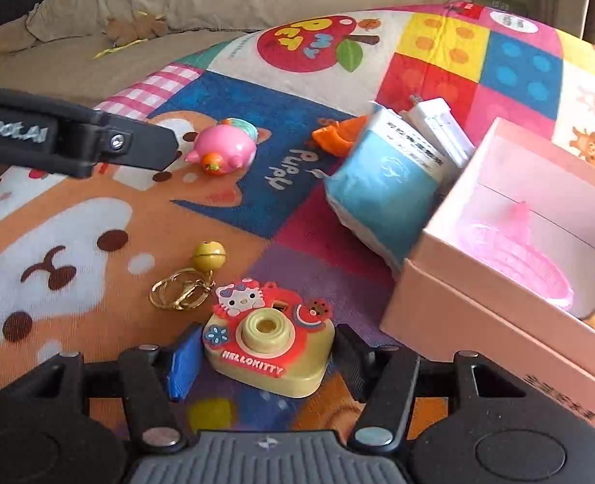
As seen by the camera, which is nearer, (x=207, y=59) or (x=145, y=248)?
(x=145, y=248)

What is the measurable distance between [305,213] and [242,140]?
0.081m

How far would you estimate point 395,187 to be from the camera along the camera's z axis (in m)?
0.213

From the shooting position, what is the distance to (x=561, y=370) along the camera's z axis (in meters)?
0.120

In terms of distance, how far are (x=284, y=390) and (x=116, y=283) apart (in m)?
0.138

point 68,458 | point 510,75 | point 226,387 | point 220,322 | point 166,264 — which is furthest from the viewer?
point 510,75

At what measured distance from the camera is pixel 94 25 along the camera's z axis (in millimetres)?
1317

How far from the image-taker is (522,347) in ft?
0.427

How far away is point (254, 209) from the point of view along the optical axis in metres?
0.259

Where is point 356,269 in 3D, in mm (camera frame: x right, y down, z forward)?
(37, 17, 221)

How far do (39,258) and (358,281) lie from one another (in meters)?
0.216

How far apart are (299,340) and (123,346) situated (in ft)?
0.354

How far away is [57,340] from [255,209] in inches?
6.35

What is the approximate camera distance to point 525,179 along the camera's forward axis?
0.271 meters

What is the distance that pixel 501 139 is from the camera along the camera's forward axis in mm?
273

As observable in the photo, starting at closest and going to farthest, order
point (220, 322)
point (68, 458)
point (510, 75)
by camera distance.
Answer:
point (68, 458)
point (220, 322)
point (510, 75)

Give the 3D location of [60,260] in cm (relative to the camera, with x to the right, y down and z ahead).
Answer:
(-16.0, 1.3, 20.7)

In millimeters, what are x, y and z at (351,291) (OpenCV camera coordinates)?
(31, 29, 208)

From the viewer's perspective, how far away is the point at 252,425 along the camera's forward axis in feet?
0.483

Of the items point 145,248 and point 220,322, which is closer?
point 220,322

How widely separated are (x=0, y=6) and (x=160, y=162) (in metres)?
2.467

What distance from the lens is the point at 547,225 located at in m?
0.265

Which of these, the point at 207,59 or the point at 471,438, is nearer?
the point at 471,438
